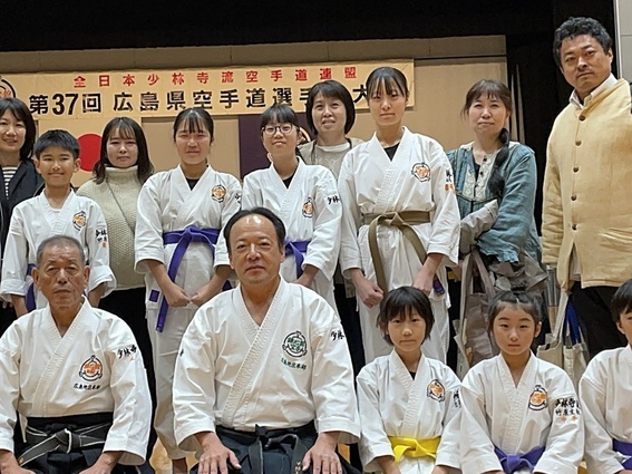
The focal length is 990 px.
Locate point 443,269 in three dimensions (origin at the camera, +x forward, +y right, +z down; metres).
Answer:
(4.17, 0.52, 0.13)

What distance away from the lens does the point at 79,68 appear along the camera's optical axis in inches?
463

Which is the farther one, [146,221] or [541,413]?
[146,221]

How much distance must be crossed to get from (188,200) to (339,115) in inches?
31.9

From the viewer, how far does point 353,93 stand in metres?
11.9

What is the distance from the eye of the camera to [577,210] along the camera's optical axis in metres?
3.91

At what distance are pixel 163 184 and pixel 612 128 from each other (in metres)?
1.85

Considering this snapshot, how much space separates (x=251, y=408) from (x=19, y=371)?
0.85 meters

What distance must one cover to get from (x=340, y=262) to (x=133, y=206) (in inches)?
40.4

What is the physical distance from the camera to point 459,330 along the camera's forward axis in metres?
4.54

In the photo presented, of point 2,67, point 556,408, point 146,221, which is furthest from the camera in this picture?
point 2,67

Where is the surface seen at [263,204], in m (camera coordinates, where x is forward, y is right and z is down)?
(4.24, -0.23, -0.14)

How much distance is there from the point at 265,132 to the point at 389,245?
0.71 metres

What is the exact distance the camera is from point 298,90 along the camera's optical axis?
11965 millimetres

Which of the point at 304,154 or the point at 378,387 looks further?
the point at 304,154

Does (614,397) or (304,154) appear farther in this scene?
(304,154)

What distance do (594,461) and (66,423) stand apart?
1826 millimetres

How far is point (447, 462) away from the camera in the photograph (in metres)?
3.49

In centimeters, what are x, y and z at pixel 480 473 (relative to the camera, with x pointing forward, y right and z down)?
(340, 55, 79)

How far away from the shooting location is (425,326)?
3.65 m

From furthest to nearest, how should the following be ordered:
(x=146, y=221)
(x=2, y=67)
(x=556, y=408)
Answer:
(x=2, y=67), (x=146, y=221), (x=556, y=408)

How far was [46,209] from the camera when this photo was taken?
4125 millimetres

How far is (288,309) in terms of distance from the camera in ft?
11.5
